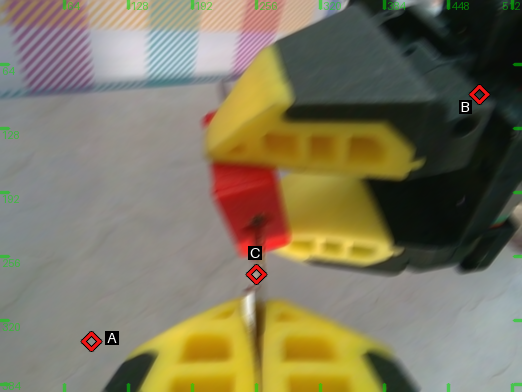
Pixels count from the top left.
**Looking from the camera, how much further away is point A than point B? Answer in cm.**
Roughly 18.4cm

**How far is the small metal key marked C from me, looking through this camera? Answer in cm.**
Roughly 9.2cm

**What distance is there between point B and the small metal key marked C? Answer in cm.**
Roughly 7.2cm

